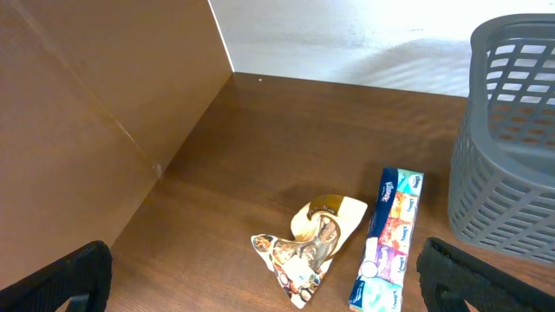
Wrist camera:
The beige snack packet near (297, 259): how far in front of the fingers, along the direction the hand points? The beige snack packet near (297, 259) is 11.5 in ahead.
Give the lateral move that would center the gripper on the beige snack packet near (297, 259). 1.3 in to the right, more or less.
